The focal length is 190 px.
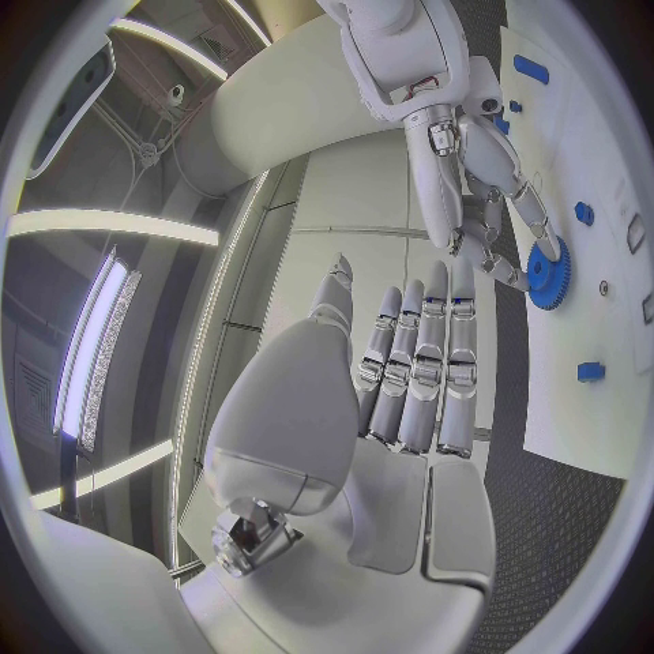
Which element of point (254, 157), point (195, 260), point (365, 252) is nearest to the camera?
point (365, 252)

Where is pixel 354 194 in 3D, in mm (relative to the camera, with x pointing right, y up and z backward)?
(174, 750, -1149)

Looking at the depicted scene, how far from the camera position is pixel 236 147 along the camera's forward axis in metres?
1.189

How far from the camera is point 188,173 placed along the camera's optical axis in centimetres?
130.6

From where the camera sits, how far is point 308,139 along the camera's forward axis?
1.182 m

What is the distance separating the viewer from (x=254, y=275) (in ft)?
5.743

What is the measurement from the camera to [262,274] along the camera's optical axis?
171.2cm

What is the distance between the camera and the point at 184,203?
1.429 meters

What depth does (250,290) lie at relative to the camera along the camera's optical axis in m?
1.730

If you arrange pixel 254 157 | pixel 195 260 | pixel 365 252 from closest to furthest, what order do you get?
pixel 365 252, pixel 254 157, pixel 195 260

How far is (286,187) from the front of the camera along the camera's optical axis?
1.879 m

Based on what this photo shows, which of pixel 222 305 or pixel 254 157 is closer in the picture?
pixel 254 157

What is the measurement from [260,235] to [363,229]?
1272 millimetres

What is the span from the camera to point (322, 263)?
112.8 centimetres

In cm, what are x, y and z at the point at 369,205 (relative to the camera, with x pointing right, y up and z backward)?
(26.3, 65.3, -109.7)

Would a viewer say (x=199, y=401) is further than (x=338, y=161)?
Yes

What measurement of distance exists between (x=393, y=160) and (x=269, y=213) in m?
1.394

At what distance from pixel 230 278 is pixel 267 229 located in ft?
1.885

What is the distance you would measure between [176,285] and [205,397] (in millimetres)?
951

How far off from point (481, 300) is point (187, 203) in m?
2.634

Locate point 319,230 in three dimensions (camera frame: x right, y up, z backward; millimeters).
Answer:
(-71, 530, -1182)

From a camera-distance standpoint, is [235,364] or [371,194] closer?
[371,194]

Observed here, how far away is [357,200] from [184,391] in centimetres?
190.5
